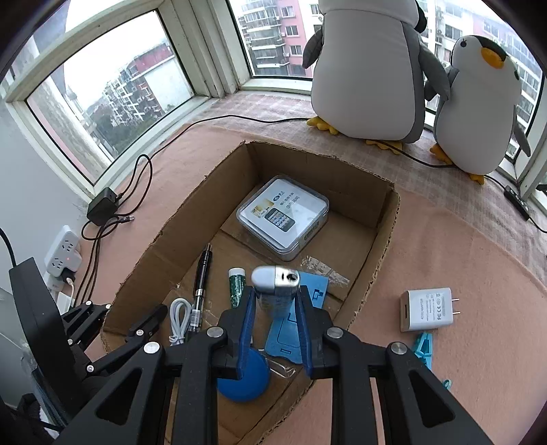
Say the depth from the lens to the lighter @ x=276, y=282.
Somewhere near 4.4 inches.
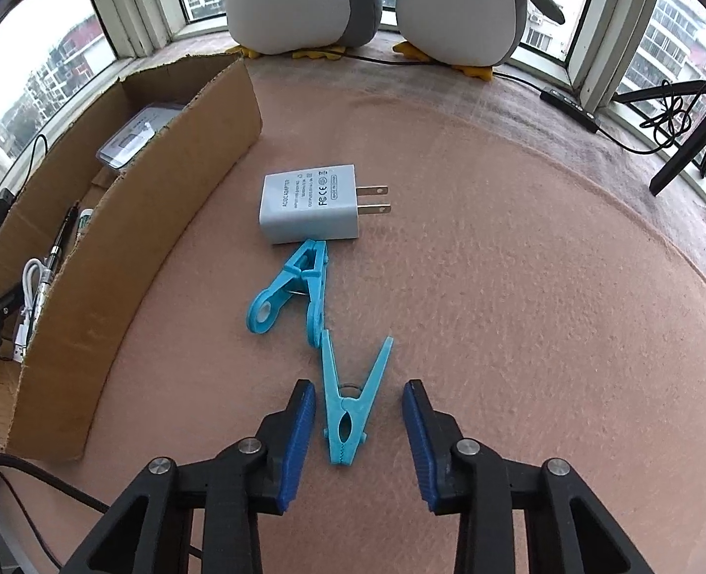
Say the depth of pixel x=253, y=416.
Somewhere near 4.8 inches.
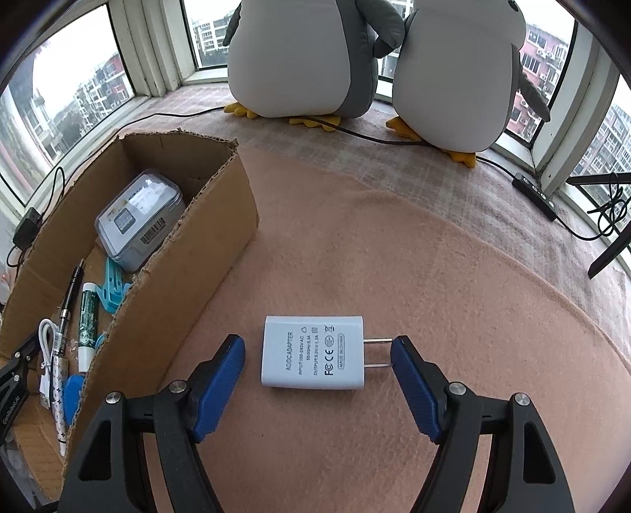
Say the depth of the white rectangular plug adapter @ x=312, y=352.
Somewhere near 4.2 inches.
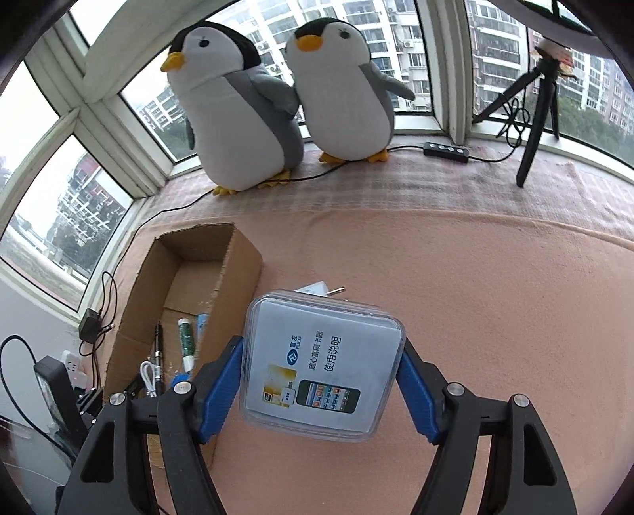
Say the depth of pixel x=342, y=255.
Somewhere near 10.3 inches.
